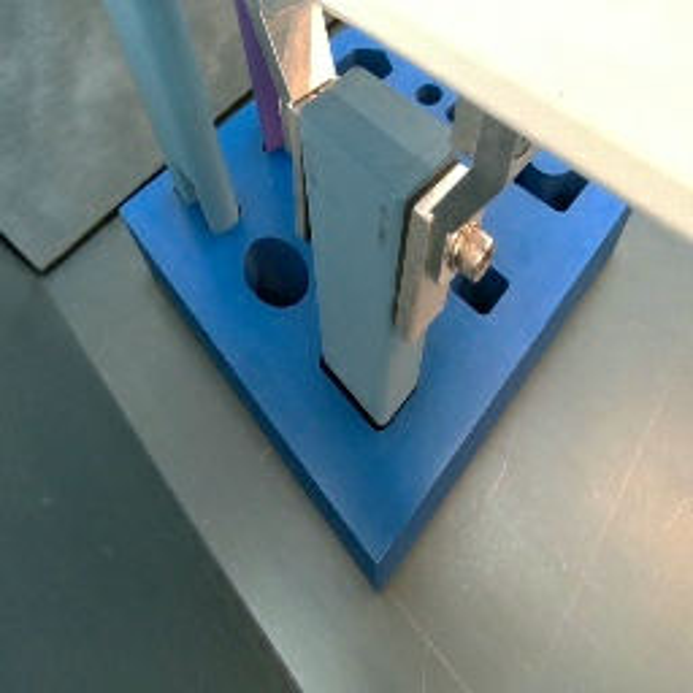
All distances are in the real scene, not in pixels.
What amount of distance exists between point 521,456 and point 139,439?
0.221 metres

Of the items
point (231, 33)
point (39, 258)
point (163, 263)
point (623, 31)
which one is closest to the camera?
point (623, 31)

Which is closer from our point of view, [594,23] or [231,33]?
[594,23]

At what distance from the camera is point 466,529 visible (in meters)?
0.216

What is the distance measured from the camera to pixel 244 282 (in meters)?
0.233

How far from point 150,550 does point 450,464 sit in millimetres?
134

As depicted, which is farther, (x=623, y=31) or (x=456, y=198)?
(x=456, y=198)

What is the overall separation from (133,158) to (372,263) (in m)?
0.291

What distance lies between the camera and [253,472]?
240mm

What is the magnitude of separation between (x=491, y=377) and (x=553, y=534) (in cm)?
7.2

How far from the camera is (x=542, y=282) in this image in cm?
21.5

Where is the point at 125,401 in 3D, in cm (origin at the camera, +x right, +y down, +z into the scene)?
(-13.5, 2.5, 26.8)

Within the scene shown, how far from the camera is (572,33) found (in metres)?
0.064

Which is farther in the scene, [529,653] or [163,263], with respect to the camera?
[163,263]

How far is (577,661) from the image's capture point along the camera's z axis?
7.38 inches

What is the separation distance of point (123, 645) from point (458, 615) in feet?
0.473

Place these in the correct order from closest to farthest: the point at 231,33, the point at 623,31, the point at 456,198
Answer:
the point at 623,31 < the point at 456,198 < the point at 231,33

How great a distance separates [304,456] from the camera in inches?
7.39

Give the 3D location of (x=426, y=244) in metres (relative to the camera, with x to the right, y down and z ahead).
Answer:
(0.025, -0.022, 0.118)

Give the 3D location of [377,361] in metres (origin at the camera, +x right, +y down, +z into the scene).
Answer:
(0.015, 0.003, 0.166)

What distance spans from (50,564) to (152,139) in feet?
0.958

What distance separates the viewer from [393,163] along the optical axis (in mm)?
120

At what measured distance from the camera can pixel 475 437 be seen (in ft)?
0.658
